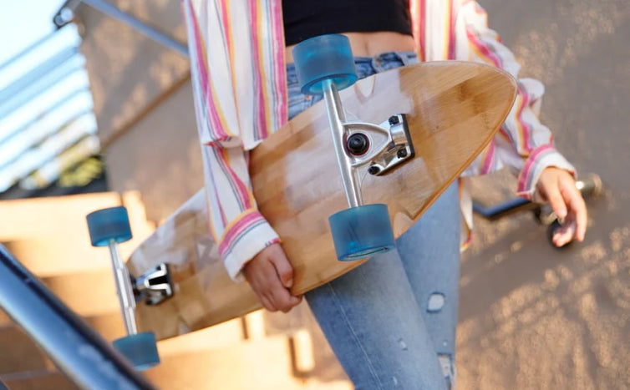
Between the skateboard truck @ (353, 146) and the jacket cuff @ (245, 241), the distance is 0.24 m.
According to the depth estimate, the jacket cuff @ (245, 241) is 1.66 m from the camera.
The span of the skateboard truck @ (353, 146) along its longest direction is 0.27 m.
